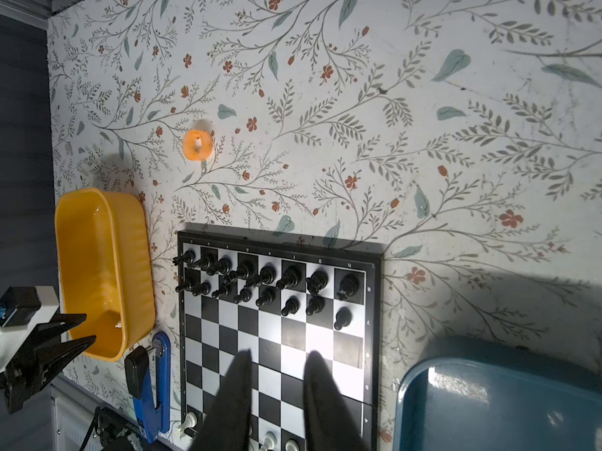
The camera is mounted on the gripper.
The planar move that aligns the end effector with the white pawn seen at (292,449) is 0.02 m right and 0.31 m down.
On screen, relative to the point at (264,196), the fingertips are lower.
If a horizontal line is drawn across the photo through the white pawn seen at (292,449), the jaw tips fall above it.
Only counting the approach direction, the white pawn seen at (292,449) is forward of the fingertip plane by 0.12 m.
